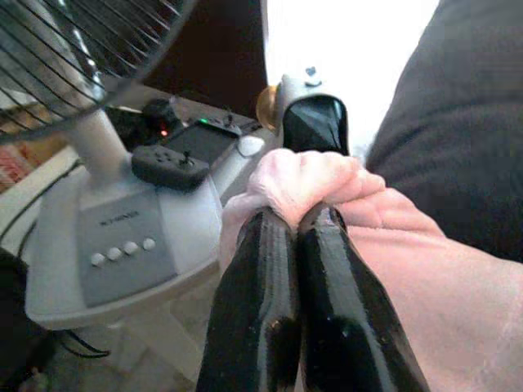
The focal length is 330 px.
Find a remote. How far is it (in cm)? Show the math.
Location: (167, 166)
Opposite edges: (130, 157), (204, 179)
Apparent size = √((204 - 130)² + (179 - 157)²) = 77 px
Physical size ≈ 9.4 cm
Distance from the camera = focal length × physical size / apparent size = 330 × 9.4 / 77 = 40.3 cm
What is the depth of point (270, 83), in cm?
105.4
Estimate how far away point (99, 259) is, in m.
0.365
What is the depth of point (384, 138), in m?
0.258
